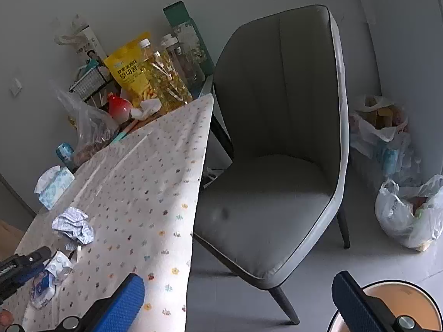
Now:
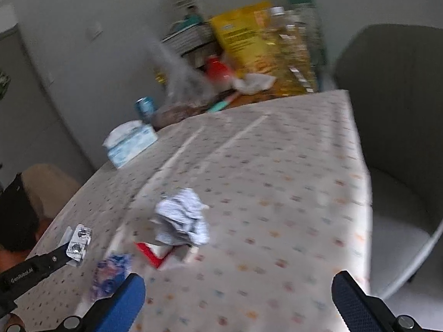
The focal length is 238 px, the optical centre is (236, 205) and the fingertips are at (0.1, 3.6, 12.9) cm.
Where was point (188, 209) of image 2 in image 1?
[73, 221]
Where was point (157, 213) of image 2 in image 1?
[55, 229]
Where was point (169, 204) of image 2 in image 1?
[59, 220]
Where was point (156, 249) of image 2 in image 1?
[66, 255]
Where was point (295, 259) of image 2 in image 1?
[138, 232]
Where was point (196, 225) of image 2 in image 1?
[82, 231]
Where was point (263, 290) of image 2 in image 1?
[118, 258]
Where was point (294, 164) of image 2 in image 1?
[153, 167]
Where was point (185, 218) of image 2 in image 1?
[73, 227]
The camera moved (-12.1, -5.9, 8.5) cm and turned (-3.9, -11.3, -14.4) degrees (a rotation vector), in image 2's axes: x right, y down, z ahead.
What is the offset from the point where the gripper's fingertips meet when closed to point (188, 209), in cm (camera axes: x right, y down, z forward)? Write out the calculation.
Same point in image 1: (73, 221)
Lens distortion: too large to triangulate
Depth ~ 24.9 cm
Right of the camera = (x - centre x) * depth / focal length = (188 - 236) * 24.9 / 238 = -5.0 cm
Down from the camera = (y - centre y) * depth / focal length = (209 - 205) * 24.9 / 238 = 0.4 cm
From the fingertips = (right, down, depth) - fingertips = (-5.0, 0.4, 24.9) - (0.1, 3.6, 12.9) = (-5.1, -3.2, 12.0) cm
Would closing now pinch that exact spot? no
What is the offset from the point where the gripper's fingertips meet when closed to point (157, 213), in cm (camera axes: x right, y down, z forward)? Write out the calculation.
Same point in image 1: (55, 229)
Lens distortion: too large to triangulate
Depth ~ 22.7 cm
Right of the camera ~ -7.9 cm
Down from the camera ~ 0.8 cm
From the fingertips = (right, down, depth) - fingertips = (-7.9, 0.8, 22.7) - (0.1, 3.6, 12.9) = (-8.0, -2.8, 9.8) cm
Would closing now pinch that exact spot? no
